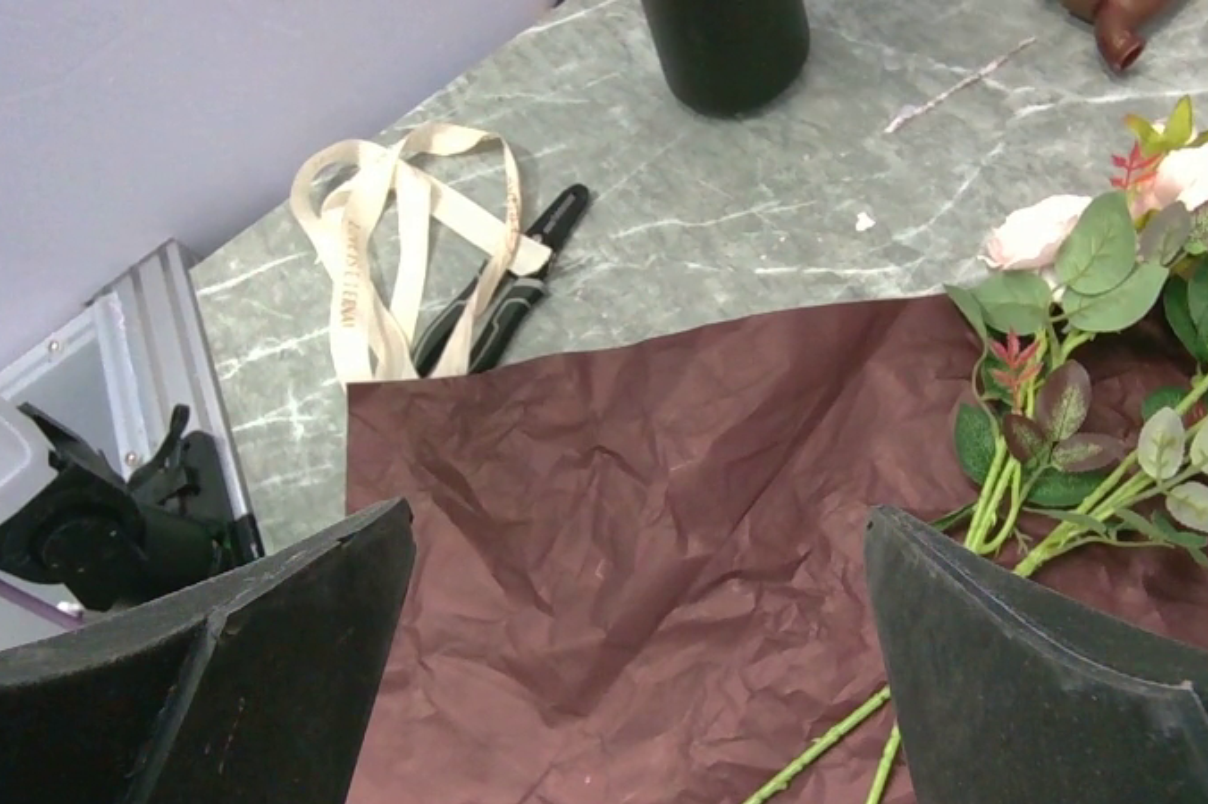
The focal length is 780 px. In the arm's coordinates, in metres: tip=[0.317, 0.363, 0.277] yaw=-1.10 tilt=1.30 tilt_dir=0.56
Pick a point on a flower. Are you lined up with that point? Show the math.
Flower: at (1203, 170)
Spot straight below the gripper: (818, 669)
Gap right in the picture ≈ 0.198 m
Gap up in the picture ≈ 0.202 m
Picture right, in the arm's axes = (cos(yaw), sin(yaw)) = (cos(-1.10), sin(-1.10)) = (0.454, -0.891)
Picture up, in the arm's axes = (-sin(yaw), cos(yaw)) = (0.891, 0.454)
Move = gap right × picture right + gap up × picture up = 0.198 × (0.454, -0.891) + 0.202 × (0.891, 0.454) = (0.270, -0.085) m
Goal = tip + move = (0.317, 0.363) + (0.270, -0.085) = (0.587, 0.278) m
Distance to move = √(0.270² + (-0.085)²) = 0.283 m
Lined up (within 0.02 m)? 0.283 ≥ 0.02, so no
